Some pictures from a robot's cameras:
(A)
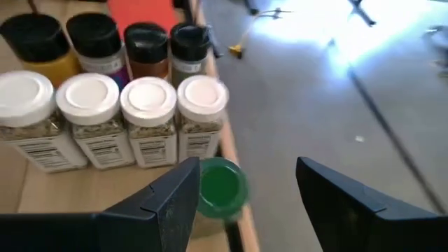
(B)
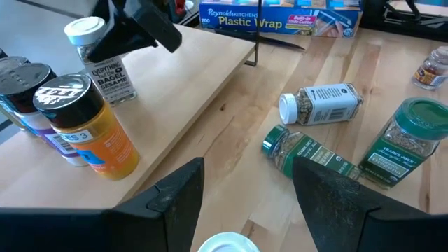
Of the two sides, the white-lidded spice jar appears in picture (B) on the right.
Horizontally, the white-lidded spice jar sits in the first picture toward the left.
